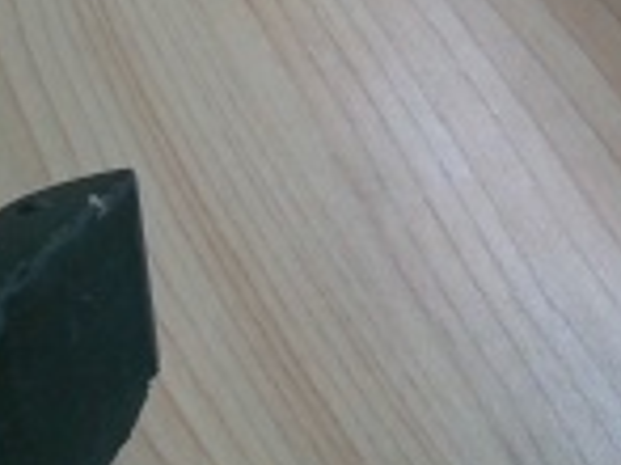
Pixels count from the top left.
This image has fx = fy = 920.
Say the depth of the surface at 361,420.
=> ~15.2 centimetres
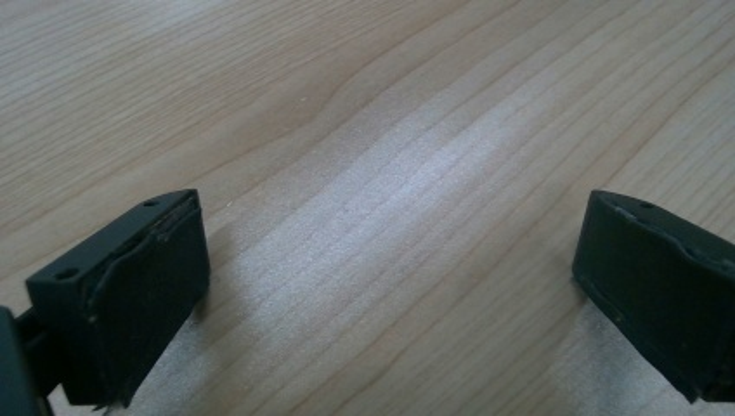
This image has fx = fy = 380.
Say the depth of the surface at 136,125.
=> ~11.2 centimetres
